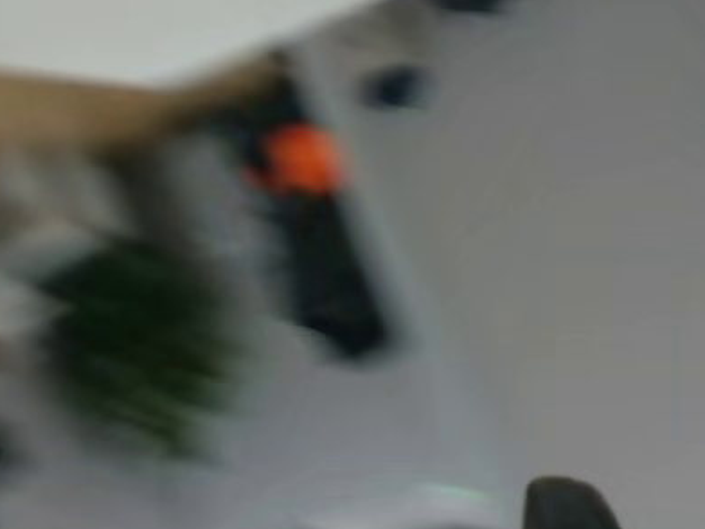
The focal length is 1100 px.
Question: The spot at pixel (342,216) — depth?
Answer: 5.5 ft

Question: the spot at pixel (297,490) further than 4 ft from cam
Answer: Yes

Question: What's the distance between the spot at pixel (42,344) and the spot at pixel (232,371)?
Answer: 1.0 ft

Question: camera to the spot at pixel (606,53) distance pls
Answer: 5.0 ft

